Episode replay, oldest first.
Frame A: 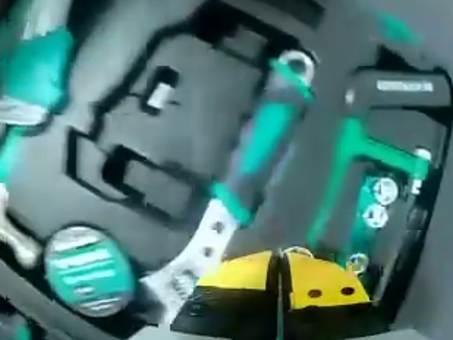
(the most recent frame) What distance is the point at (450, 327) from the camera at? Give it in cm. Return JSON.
{"estimate_cm": 18.9}
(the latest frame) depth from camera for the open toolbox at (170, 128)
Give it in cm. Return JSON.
{"estimate_cm": 17.4}
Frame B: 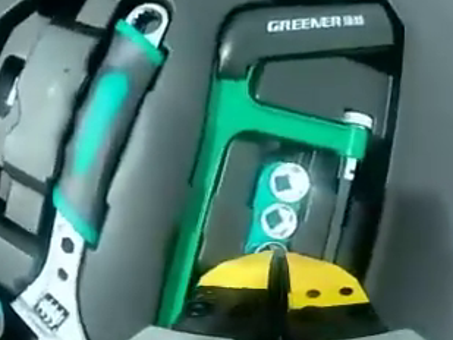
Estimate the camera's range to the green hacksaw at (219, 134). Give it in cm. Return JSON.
{"estimate_cm": 13.1}
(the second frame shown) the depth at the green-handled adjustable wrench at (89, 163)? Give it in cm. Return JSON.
{"estimate_cm": 12.4}
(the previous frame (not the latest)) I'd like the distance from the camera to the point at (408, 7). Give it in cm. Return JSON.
{"estimate_cm": 20.8}
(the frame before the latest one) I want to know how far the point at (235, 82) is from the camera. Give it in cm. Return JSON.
{"estimate_cm": 17.8}
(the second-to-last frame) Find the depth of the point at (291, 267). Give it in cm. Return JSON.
{"estimate_cm": 10.1}
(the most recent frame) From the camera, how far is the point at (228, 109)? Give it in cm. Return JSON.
{"estimate_cm": 13.1}
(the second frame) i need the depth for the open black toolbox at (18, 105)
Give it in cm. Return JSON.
{"estimate_cm": 12.4}
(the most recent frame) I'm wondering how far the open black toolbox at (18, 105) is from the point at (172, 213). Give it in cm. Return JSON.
{"estimate_cm": 9.1}
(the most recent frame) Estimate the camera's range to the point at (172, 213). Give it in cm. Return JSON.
{"estimate_cm": 12.7}
